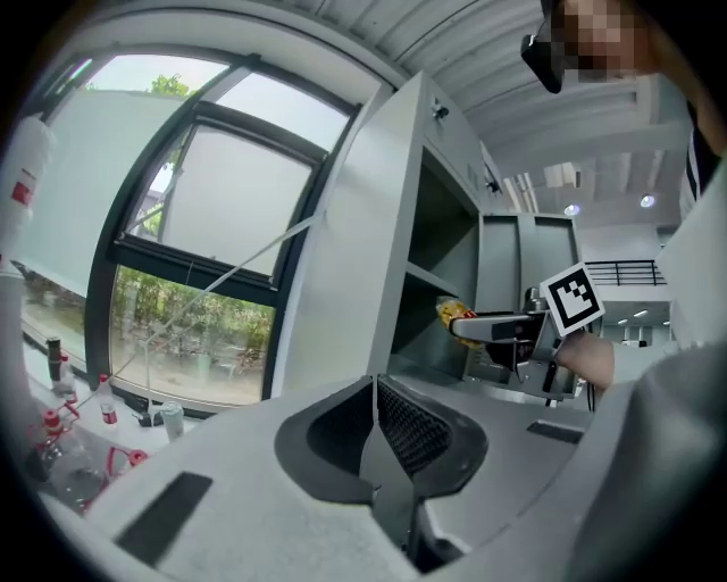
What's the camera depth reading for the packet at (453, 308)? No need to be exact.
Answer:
22cm
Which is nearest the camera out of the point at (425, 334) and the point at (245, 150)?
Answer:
the point at (425, 334)
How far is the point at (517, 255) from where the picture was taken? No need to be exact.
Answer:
32cm
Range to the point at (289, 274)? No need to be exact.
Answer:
75cm
